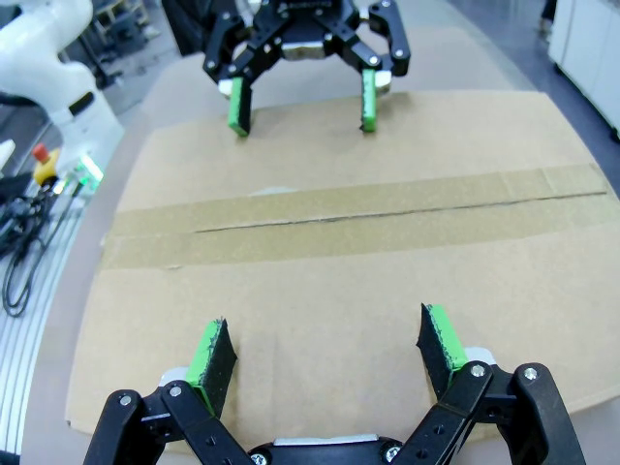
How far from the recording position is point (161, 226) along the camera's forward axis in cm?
20.8

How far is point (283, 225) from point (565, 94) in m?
2.617

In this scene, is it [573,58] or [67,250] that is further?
[573,58]

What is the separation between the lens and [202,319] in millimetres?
167

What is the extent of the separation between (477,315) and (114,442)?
0.494ft

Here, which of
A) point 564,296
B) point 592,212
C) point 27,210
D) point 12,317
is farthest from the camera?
point 27,210

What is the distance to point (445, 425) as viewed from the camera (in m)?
0.071

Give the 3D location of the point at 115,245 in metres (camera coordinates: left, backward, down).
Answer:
(0.124, -0.203, 0.003)

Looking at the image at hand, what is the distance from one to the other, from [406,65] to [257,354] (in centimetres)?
20.5

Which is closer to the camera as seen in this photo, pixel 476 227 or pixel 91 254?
pixel 476 227

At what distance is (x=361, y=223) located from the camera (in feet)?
0.621

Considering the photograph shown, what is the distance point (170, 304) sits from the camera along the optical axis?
175 mm

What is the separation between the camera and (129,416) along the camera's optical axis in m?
0.079

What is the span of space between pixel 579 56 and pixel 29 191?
3.011 metres

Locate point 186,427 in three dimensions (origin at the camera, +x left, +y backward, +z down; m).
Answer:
(0.031, -0.077, 0.047)

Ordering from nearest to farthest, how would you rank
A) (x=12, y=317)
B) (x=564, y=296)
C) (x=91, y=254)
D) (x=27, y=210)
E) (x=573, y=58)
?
(x=564, y=296), (x=91, y=254), (x=12, y=317), (x=27, y=210), (x=573, y=58)

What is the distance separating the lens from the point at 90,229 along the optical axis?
1.218 feet

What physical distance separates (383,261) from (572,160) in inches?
6.41

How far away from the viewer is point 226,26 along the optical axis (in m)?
0.224

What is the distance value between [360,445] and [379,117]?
220 millimetres

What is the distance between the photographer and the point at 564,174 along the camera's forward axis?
0.188 metres

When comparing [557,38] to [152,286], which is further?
[557,38]

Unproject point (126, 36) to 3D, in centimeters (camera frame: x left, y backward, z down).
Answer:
(189.5, -287.7, -212.4)
